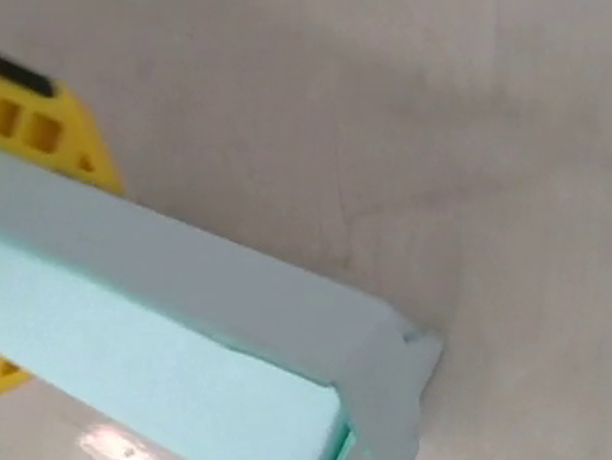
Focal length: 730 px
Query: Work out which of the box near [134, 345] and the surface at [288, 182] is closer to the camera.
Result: The box near [134, 345].
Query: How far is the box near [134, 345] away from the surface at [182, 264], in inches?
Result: approx 1.1 in
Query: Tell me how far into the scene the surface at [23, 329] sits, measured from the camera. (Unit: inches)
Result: About 7.6 in.
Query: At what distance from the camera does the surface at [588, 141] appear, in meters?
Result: It's 0.259 m away.
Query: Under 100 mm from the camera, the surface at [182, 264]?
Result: no
